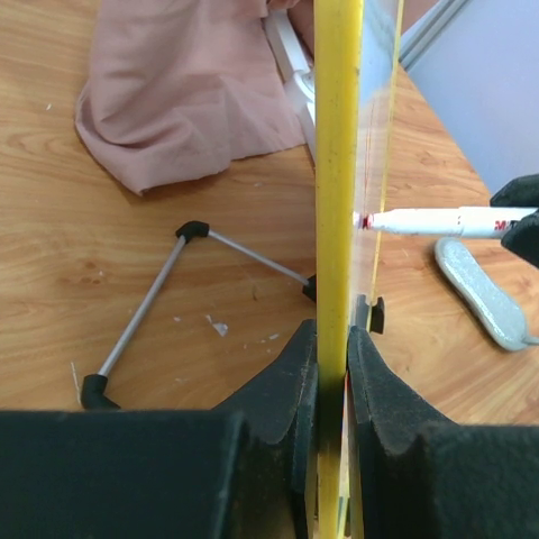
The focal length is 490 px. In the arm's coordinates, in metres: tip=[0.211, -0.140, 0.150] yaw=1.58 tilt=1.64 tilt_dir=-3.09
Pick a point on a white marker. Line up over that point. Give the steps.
White marker: at (471, 221)
Where the gripper would land: (155, 484)
Error right in the picture ≈ 0.017 m
Error up in the picture ≈ 0.023 m
Picture right, in the arm's axes = (cos(yaw), sin(yaw)) = (cos(1.58), sin(1.58)) = (-0.009, 1.000)
Picture up, in the arm's axes = (-sin(yaw), cos(yaw)) = (-1.000, -0.009)
Move = error right × picture right + error up × picture up = 0.017 × (-0.009, 1.000) + 0.023 × (-1.000, -0.009) = (-0.023, 0.017) m
Goal = tip + move = (0.211, -0.140) + (-0.023, 0.017) = (0.188, -0.123) m
Distance to move = √((-0.023)² + 0.017²) = 0.029 m
Already lined up (within 0.02 m)? 0.029 ≥ 0.02, so no
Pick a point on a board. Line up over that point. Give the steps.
Board: at (355, 25)
Where the gripper would land: (155, 484)
Error right in the picture ≈ -0.054 m (as if seen from straight overhead; perspective puts the point's pixel right of the landing spot)
Error up in the picture ≈ -0.027 m (as if seen from straight overhead; perspective puts the point's pixel above the landing spot)
Picture right, in the arm's axes = (cos(yaw), sin(yaw)) = (cos(1.58), sin(1.58)) = (-0.009, 1.000)
Picture up, in the arm's axes = (-sin(yaw), cos(yaw)) = (-1.000, -0.009)
Move = error right × picture right + error up × picture up = -0.054 × (-0.009, 1.000) + (-0.027) × (-1.000, -0.009) = (0.027, -0.054) m
Goal = tip + move = (0.211, -0.140) + (0.027, -0.054) = (0.238, -0.194) m
Distance to move = √(0.027² + (-0.054)²) = 0.060 m
Already lined up (within 0.02 m)? 0.060 ≥ 0.02, so no
